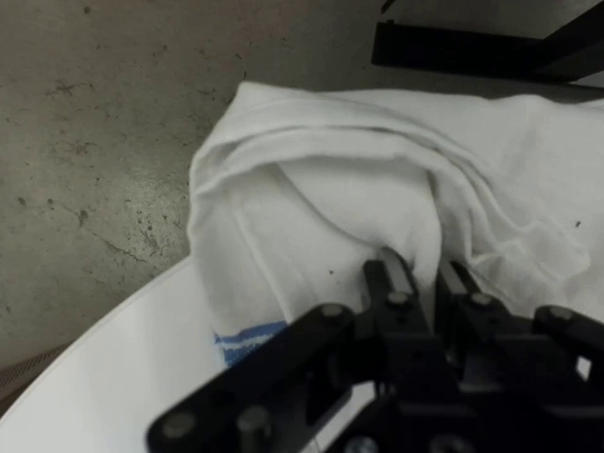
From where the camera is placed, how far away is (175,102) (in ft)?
3.206

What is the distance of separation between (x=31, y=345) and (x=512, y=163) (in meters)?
1.254

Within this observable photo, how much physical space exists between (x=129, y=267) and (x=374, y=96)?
39.23 inches

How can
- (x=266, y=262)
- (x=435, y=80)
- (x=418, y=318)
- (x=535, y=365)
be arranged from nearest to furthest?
(x=535, y=365) < (x=418, y=318) < (x=266, y=262) < (x=435, y=80)

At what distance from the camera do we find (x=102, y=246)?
3.490 feet

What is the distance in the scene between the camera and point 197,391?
3.60 inches

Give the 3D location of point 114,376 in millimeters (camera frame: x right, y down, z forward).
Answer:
(-85, 68, 214)

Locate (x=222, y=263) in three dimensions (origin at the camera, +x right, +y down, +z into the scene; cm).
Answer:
(-3.0, 1.4, 17.9)

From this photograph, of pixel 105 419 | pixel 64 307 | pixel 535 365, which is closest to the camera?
pixel 535 365

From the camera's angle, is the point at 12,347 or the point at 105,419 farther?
the point at 12,347

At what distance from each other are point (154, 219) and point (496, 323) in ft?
3.243

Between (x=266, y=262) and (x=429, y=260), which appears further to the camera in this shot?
(x=266, y=262)

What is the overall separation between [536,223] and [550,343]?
0.069m

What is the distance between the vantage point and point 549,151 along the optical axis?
6.42 inches

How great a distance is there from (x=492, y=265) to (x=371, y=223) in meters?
0.044

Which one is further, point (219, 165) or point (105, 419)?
point (105, 419)

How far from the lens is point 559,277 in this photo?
15.9 cm

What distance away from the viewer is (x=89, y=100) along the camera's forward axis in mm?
1009

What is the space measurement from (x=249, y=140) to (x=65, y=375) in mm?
143

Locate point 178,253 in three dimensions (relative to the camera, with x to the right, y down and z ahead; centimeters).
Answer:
(-27.1, 5.9, 103.6)

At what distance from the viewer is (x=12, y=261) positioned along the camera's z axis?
1107mm

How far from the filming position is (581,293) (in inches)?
6.40

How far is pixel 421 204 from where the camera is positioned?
162 mm
